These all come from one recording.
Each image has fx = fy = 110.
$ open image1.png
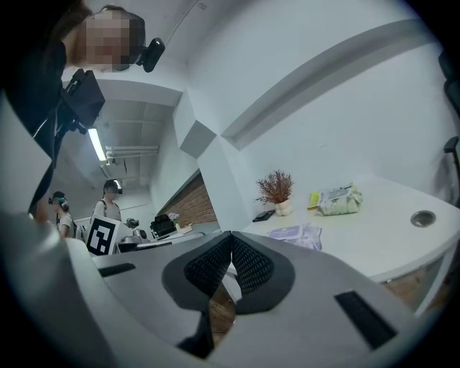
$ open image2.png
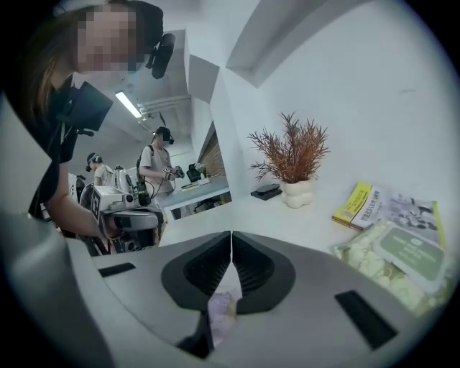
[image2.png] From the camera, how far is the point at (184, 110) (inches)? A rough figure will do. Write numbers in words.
one hundred twenty-three inches
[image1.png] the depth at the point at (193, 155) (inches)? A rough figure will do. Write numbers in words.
forty-three inches
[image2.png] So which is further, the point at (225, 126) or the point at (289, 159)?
the point at (225, 126)
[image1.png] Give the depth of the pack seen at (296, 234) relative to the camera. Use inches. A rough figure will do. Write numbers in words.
nine inches
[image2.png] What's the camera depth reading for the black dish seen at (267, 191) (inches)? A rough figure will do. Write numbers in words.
eighteen inches
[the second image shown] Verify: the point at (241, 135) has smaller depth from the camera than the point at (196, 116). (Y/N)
Y
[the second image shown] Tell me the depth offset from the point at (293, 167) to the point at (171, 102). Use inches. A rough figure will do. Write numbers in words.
eighty inches
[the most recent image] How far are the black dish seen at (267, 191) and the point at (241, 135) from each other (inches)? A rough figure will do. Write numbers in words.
eleven inches
